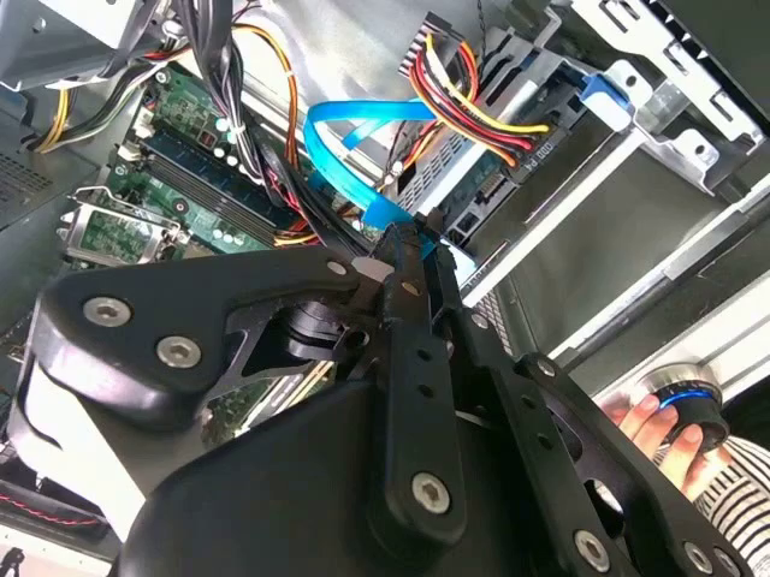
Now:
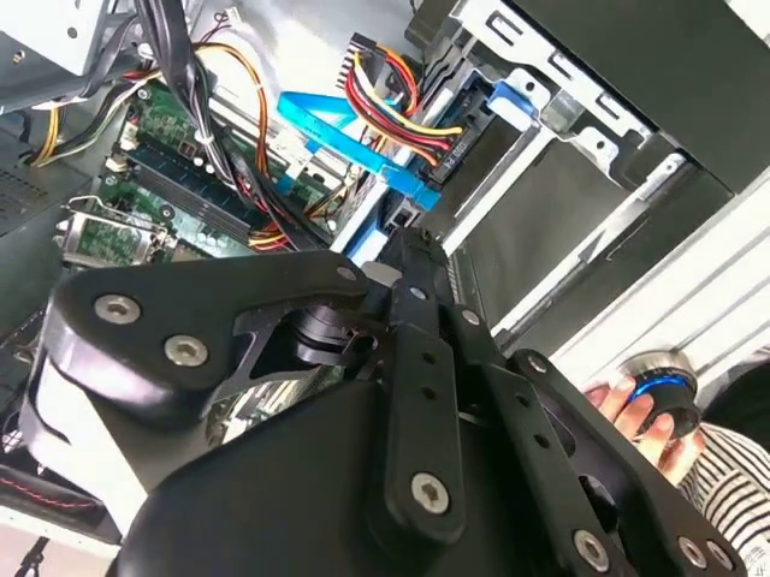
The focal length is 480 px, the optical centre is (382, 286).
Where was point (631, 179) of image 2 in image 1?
[734, 187]
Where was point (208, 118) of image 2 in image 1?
[241, 106]
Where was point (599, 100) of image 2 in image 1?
[714, 98]
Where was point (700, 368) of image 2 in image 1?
[726, 381]
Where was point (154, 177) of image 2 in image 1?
[169, 168]
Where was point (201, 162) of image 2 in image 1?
[222, 154]
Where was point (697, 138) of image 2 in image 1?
out of view
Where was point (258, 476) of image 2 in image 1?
on the gripper
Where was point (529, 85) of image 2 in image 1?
[631, 80]
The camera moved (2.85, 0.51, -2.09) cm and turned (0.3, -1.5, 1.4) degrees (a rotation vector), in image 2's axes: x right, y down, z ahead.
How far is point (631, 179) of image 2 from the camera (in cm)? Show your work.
Match in image 1: (734, 187)
Lens distortion: small
Corrected for the turn = (734, 187) rotated by (-0.3, 1.5, -1.4) degrees = (751, 179)
Disparity in x = 751 − 631 = 120 px
Pixels from centre = 751 − 382 = 369 px
Depth = (focal length × move right − pixels from centre × move ahead) / disparity = (480 × 2.85 − 369 × (-2.09)) / 120 = (1368 − (-771.21)) / 120 = 2139.21 / 120 = 17.8 cm
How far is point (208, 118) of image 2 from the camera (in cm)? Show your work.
Match in image 1: (241, 106)
Lens distortion: small
Corrected for the turn = (241, 106) rotated by (-0.3, 1.5, -1.4) degrees = (251, 113)
Disparity in x = 251 − 208 = 43 px
Pixels from centre = 251 − 382 = -131 px
Depth = (focal length × move right − pixels from centre × move ahead) / disparity = (480 × 2.85 − (-131) × (-2.09)) / 43 = (1368 − 273.79) / 43 = 1094.21 / 43 = 25.4 cm
